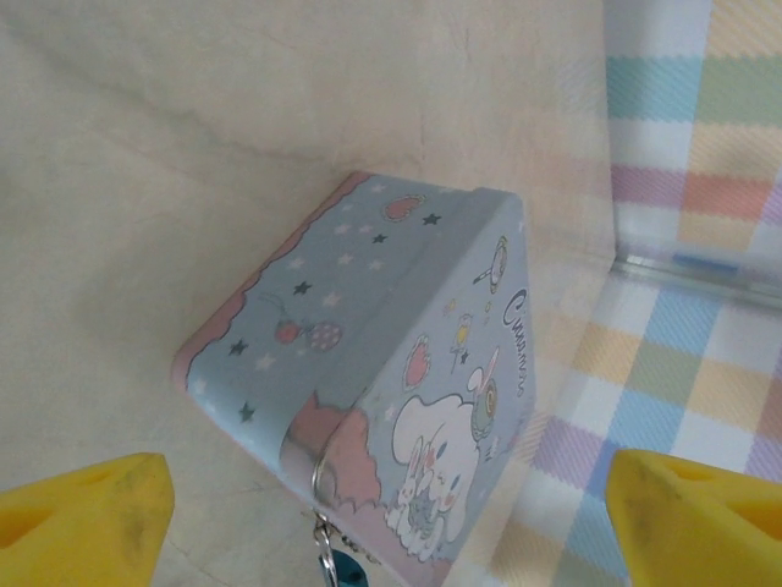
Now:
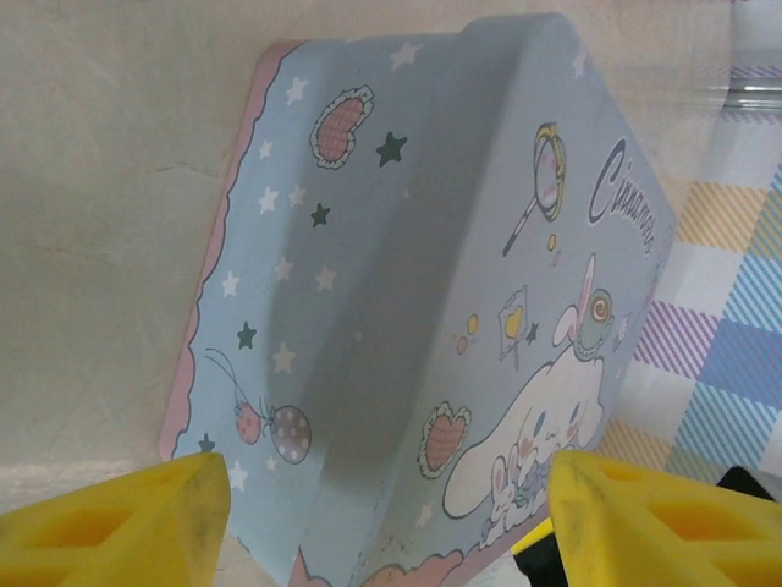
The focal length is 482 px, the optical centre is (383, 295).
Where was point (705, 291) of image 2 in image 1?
[593, 415]
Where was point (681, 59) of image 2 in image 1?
[576, 241]
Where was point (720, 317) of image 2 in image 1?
[603, 438]
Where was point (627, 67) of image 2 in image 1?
[536, 249]
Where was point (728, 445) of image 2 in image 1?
[606, 551]
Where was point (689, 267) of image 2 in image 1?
[582, 393]
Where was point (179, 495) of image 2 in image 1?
on the gripper
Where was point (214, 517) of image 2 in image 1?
on the gripper
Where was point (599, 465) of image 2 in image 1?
on the gripper
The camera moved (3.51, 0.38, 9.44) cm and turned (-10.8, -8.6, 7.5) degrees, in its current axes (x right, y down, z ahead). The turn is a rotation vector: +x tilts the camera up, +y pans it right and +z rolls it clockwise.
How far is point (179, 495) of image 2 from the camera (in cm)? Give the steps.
Same point in image 1: it moves with the camera, so can't triangulate
Depth: about 7.3 cm
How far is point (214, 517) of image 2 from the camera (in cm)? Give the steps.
Same point in image 1: it moves with the camera, so can't triangulate
Depth: about 8.6 cm
